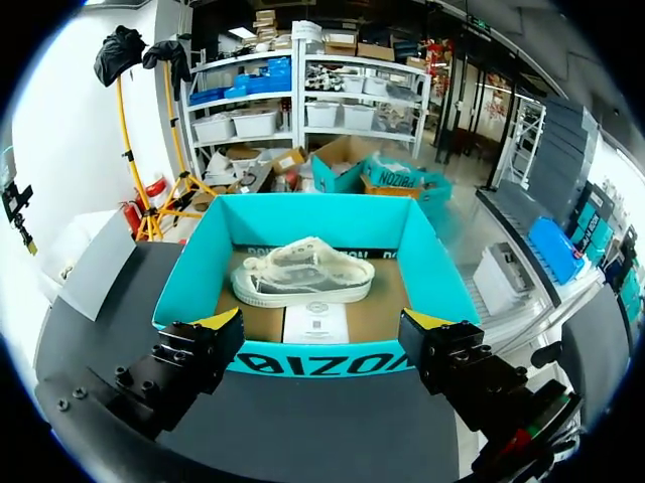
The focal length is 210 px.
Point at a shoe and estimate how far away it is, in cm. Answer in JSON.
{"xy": [303, 272], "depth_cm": 32.5}
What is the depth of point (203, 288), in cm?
31.7
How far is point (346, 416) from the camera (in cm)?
23.6
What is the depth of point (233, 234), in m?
0.444
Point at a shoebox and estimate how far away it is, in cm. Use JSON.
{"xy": [386, 230], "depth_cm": 43.6}
